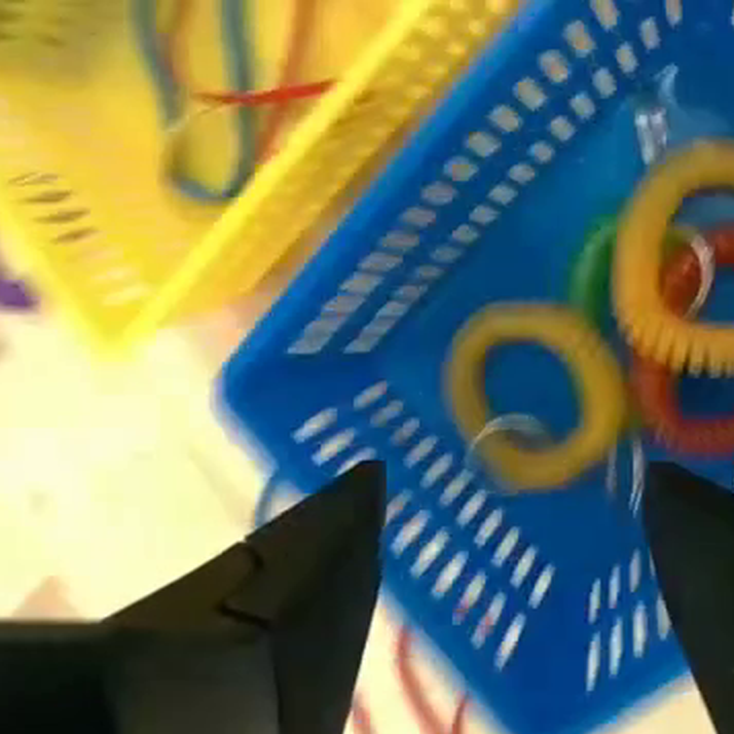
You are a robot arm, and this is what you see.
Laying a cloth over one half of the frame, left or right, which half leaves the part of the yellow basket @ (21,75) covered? left
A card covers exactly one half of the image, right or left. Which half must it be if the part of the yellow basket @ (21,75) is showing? right
